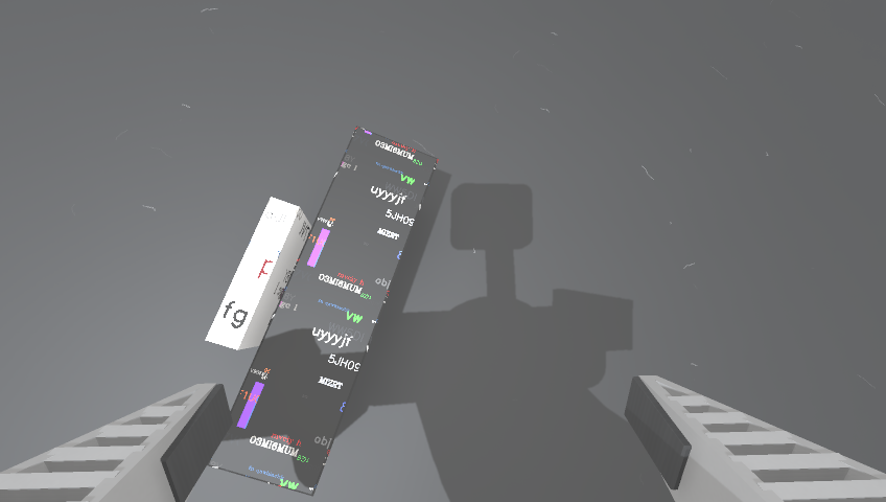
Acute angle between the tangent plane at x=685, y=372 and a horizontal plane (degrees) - 0 deg
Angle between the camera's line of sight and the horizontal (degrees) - 75 deg
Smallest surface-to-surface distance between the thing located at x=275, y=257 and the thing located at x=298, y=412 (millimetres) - 5 mm
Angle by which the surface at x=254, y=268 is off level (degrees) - 0 deg
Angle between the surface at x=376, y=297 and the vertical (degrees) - 90 deg
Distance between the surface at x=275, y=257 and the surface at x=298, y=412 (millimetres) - 56 mm
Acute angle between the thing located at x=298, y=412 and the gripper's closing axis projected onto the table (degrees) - 70 deg
